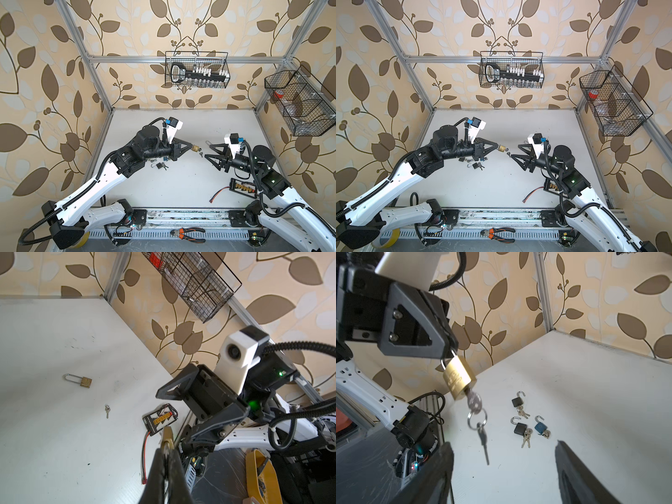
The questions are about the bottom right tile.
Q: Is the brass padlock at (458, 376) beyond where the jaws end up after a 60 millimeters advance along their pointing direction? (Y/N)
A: N
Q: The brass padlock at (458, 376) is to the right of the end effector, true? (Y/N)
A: N
